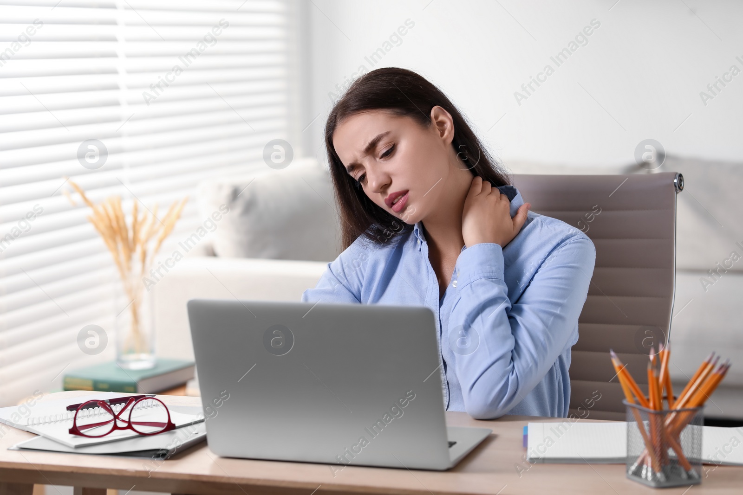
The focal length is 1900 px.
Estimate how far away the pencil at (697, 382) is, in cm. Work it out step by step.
Opposite edges: (715, 356), (676, 409)
True span across the line of sight ~ 9.2 cm
Span in the image = sqrt((715 - 676)**2 + (409 - 356)**2) = 66 px
Depth = focal length * true span / span in the image = 1900 * 9.2 / 66 = 264.8 cm
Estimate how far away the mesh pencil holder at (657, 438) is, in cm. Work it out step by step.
Opposite edges: (662, 410), (662, 487)
True span across the line of sight ~ 10.8 cm
Span in the image = 487 - 410 = 77 px
Depth = focal length * true span / span in the image = 1900 * 10.8 / 77 = 266.5 cm
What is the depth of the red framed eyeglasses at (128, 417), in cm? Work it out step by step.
Opposite edges: (69, 430), (175, 424)
True span across the line of sight ~ 16.5 cm
Span in the image = sqrt((175 - 69)**2 + (430 - 424)**2) = 106 px
Depth = focal length * true span / span in the image = 1900 * 16.5 / 106 = 295.8 cm
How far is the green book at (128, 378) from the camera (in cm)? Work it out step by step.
Opposite edges: (63, 375), (194, 375)
True span across the line of sight ~ 32.4 cm
Span in the image = 194 - 63 = 131 px
Depth = focal length * true span / span in the image = 1900 * 32.4 / 131 = 469.9 cm
